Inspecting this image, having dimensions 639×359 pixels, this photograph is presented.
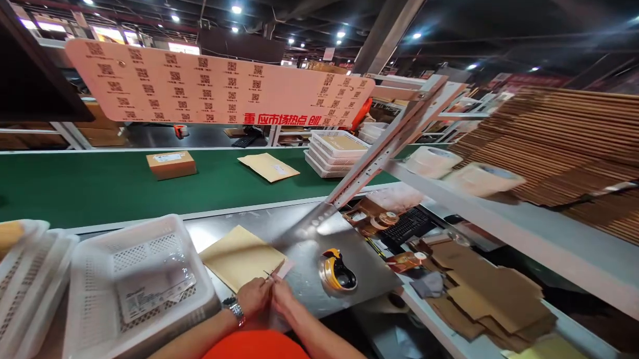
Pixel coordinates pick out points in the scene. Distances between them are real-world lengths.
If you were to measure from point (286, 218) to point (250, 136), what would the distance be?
1317 mm

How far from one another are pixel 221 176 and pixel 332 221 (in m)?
0.83

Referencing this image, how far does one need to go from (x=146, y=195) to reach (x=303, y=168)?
4.143ft

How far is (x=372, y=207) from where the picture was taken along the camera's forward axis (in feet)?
3.78

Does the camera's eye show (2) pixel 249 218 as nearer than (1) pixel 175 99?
No

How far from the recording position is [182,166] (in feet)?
2.65

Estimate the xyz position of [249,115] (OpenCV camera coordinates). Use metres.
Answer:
(-0.164, -0.205, 0.367)

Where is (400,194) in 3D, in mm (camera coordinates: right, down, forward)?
(463, 120, 1209)

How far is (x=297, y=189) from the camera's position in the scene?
1142mm

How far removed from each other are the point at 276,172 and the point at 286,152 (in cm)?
46.5

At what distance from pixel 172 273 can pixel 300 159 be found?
4.233 feet

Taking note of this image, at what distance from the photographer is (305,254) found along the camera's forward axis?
2.514ft

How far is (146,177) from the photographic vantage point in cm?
88.8

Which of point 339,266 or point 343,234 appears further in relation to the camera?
point 343,234

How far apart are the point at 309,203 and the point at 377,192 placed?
40.5 centimetres

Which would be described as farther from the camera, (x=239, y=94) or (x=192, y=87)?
(x=239, y=94)

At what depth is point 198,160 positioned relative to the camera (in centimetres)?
109.2

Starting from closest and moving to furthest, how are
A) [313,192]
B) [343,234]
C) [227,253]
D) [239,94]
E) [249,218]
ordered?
[239,94]
[227,253]
[249,218]
[343,234]
[313,192]

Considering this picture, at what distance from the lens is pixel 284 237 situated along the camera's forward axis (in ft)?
2.66

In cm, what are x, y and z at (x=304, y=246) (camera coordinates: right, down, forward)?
(-7.1, 42.4, 80.4)

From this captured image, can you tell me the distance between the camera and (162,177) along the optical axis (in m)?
0.76

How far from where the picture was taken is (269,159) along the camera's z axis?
1225 mm

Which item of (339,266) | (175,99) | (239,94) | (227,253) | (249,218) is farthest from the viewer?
(249,218)
